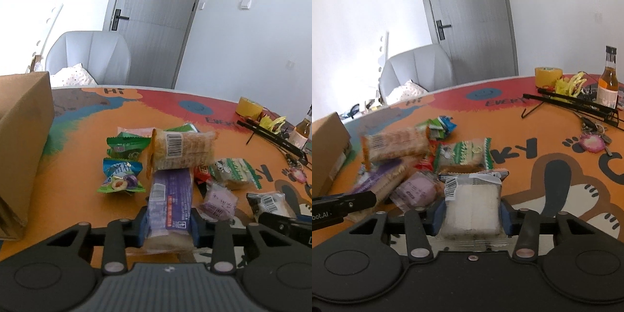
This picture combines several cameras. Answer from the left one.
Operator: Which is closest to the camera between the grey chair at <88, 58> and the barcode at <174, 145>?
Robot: The barcode.
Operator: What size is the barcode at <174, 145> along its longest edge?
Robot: 2.5 cm.
